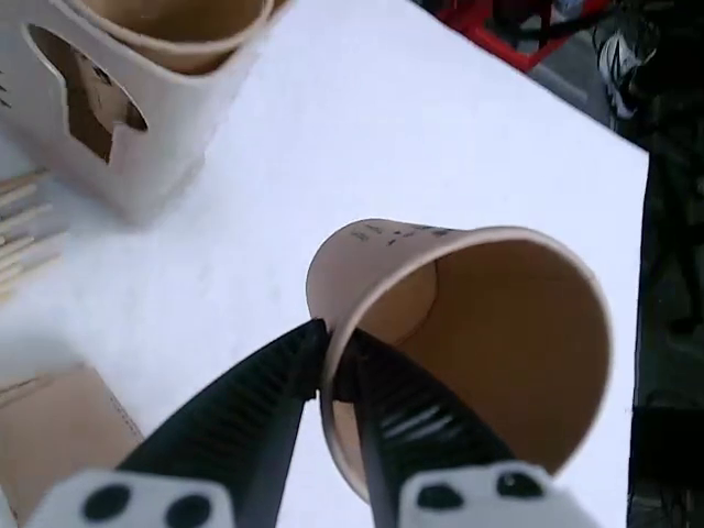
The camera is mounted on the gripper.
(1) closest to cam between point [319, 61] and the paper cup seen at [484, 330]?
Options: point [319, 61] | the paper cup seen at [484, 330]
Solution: the paper cup seen at [484, 330]
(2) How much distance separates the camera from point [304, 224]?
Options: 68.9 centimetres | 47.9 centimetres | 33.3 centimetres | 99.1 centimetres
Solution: 33.3 centimetres
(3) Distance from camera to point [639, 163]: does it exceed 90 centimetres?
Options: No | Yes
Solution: No
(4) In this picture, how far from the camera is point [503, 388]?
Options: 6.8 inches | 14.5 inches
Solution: 6.8 inches
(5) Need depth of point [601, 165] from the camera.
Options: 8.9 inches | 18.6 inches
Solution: 18.6 inches
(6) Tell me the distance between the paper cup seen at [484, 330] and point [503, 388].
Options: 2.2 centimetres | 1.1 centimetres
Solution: 2.2 centimetres
